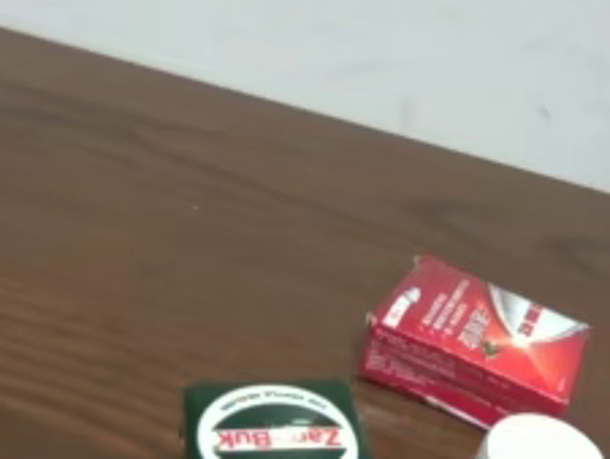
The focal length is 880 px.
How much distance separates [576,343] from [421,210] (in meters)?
0.172

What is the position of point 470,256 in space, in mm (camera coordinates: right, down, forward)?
(93, 16, 489)

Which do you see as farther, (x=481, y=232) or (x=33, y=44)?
(x=33, y=44)

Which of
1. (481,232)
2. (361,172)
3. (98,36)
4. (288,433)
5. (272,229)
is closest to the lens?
(288,433)

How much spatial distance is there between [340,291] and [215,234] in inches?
2.90

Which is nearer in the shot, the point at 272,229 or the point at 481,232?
the point at 272,229

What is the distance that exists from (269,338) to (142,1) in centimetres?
30.1

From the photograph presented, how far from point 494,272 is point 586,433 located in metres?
0.126

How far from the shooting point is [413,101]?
58.8 cm

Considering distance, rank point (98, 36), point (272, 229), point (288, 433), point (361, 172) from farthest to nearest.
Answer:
point (98, 36) → point (361, 172) → point (272, 229) → point (288, 433)

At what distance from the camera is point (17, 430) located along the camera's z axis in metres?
0.325

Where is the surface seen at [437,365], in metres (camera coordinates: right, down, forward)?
(0.055, 0.056, 0.355)

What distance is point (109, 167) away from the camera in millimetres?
505

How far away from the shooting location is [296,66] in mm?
599

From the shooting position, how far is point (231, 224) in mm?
475

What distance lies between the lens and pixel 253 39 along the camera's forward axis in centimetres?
59.8

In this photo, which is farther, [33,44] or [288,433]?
[33,44]

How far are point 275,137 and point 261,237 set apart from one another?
0.125 m

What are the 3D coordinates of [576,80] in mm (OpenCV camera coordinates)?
(172, -94, 553)

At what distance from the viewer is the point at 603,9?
528 millimetres

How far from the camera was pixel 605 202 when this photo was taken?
0.582 m

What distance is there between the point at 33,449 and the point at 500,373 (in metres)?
0.177

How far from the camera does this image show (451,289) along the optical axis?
15.18 inches
